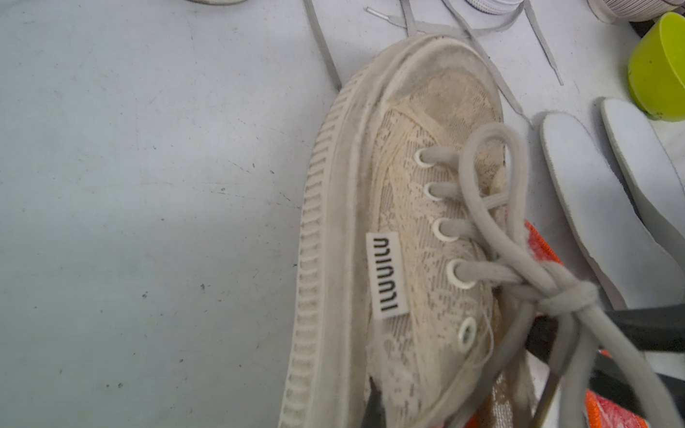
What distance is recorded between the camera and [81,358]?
152 mm

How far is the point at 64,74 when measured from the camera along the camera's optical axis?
17.9 cm

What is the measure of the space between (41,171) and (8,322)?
0.061m

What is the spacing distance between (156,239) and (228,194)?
1.53 inches

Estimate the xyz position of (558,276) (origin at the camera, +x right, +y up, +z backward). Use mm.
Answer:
(58, -16, -81)

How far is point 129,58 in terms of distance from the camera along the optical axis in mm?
190

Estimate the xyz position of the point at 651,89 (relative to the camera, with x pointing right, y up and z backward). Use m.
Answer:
(0.323, 0.122, -0.304)

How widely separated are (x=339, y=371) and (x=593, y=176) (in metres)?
0.286

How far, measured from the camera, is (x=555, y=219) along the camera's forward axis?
0.822 feet

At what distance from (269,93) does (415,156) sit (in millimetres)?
125

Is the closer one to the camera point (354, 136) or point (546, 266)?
point (546, 266)

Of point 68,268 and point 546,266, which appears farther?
point 68,268

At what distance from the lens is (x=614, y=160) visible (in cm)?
29.4

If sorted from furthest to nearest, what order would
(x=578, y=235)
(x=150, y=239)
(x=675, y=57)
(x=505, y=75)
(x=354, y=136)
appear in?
(x=675, y=57)
(x=505, y=75)
(x=578, y=235)
(x=150, y=239)
(x=354, y=136)

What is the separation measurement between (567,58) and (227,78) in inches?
12.93

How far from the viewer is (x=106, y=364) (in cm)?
15.3

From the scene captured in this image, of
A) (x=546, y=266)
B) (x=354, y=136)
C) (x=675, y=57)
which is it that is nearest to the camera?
(x=546, y=266)

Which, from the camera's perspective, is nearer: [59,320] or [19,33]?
[59,320]

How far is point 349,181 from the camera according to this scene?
0.115m

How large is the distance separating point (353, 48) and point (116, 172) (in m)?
0.161

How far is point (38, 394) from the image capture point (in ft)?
0.478

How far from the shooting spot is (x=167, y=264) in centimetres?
16.9

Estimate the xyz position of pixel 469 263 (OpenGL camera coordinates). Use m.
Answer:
(0.037, -0.013, -0.091)
